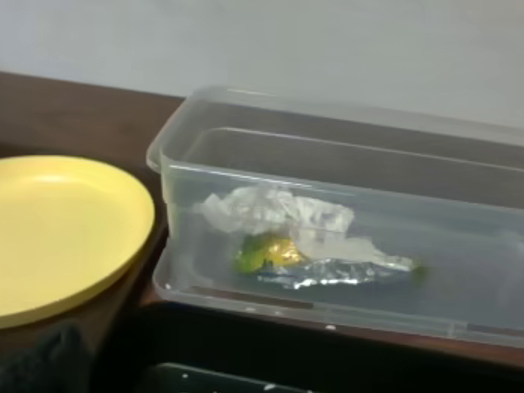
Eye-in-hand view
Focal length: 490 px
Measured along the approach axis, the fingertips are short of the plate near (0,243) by 22.2 cm.
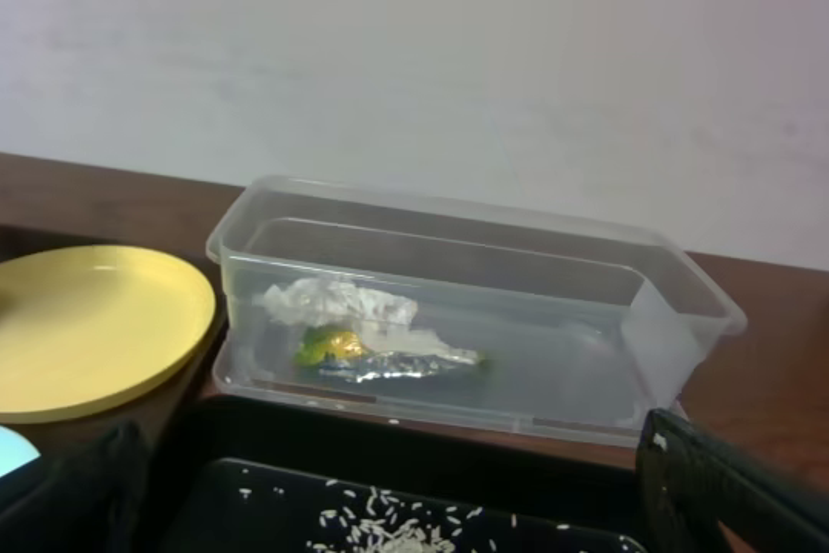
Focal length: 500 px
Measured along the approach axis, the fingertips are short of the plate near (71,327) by 23.1 cm.
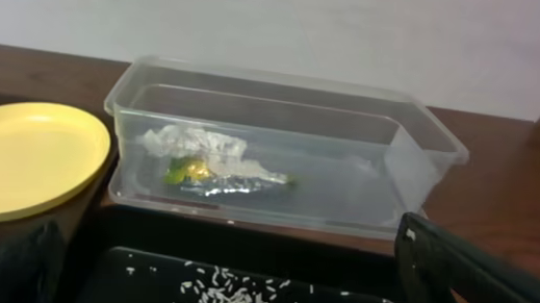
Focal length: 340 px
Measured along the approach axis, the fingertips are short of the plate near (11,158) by 23.1 cm.
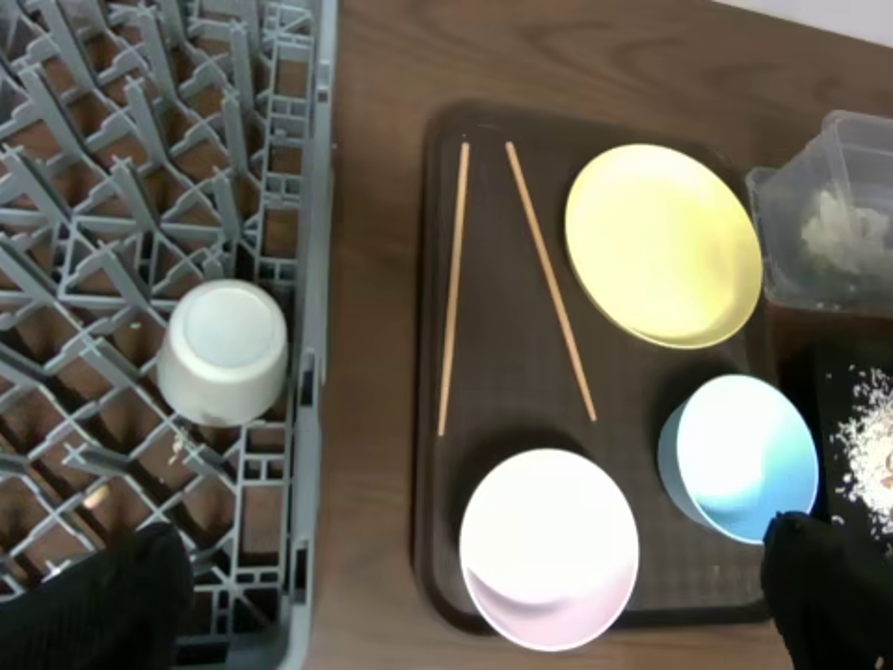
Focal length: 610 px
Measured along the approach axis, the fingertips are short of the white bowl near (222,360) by 19.6 cm.
